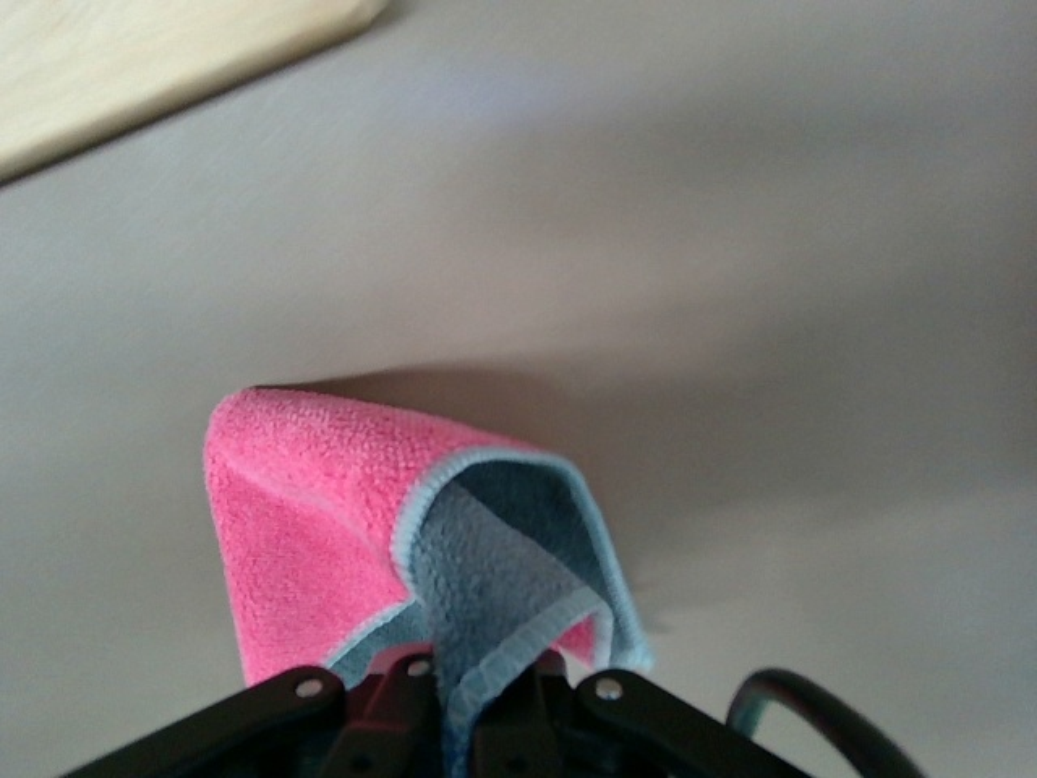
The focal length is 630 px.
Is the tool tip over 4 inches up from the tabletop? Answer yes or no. No
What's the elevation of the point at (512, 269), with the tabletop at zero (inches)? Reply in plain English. Its height is 0.0 inches.
